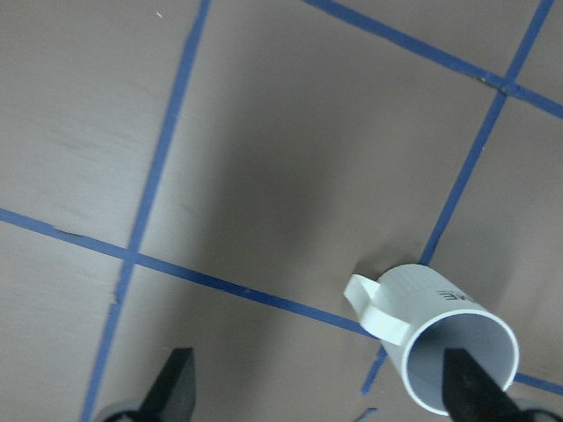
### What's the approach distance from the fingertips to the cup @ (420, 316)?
approximately 121 millimetres

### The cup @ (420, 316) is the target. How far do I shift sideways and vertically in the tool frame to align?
82 millimetres to the right, then 29 millimetres down

